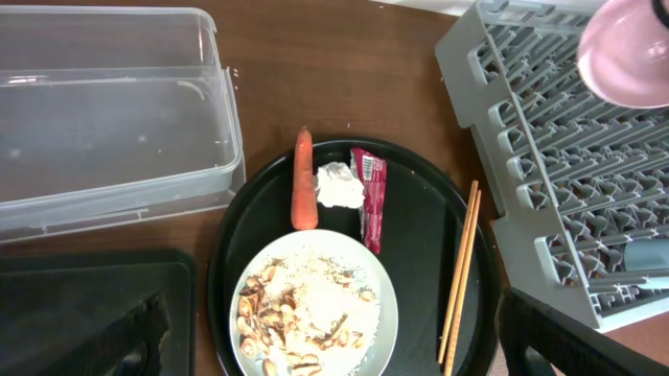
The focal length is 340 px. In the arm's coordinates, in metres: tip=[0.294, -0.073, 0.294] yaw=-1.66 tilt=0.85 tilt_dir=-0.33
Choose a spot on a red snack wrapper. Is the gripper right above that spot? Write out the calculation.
Red snack wrapper: pixel (368, 166)
Going straight down, the gripper lands at: (259, 314)
Gap right in the picture ~ 0.126 m
Gap up in the picture ~ 0.186 m
Picture right, in the arm's axes = (cos(yaw), sin(yaw)) = (cos(-1.66), sin(-1.66)) = (-0.089, -0.996)
Picture up, in the arm's axes = (-sin(yaw), cos(yaw)) = (0.996, -0.089)
Move = gap right * picture right + gap up * picture up = 0.126 * (-0.089, -0.996) + 0.186 * (0.996, -0.089) = (0.174, -0.142) m
Target = tip + move = (0.294, -0.073) + (0.174, -0.142) = (0.468, -0.215) m
Length of the move = sqrt(0.174**2 + (-0.142)**2) = 0.225 m
Lined up (within 0.02 m)? 0.225 >= 0.02, so no
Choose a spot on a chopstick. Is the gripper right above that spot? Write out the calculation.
Chopstick: pixel (477, 203)
Going straight down, the gripper lands at: (259, 314)
Gap right in the picture ~ 0.279 m
Gap up in the picture ~ 0.146 m
Picture right, in the arm's axes = (cos(yaw), sin(yaw)) = (cos(-1.66), sin(-1.66)) = (-0.089, -0.996)
Picture up, in the arm's axes = (-sin(yaw), cos(yaw)) = (0.996, -0.089)
Move = gap right * picture right + gap up * picture up = 0.279 * (-0.089, -0.996) + 0.146 * (0.996, -0.089) = (0.121, -0.291) m
Target = tip + move = (0.294, -0.073) + (0.121, -0.291) = (0.415, -0.364) m
Length of the move = sqrt(0.121**2 + (-0.291)**2) = 0.315 m
Lined up (within 0.02 m)? 0.315 >= 0.02, so no
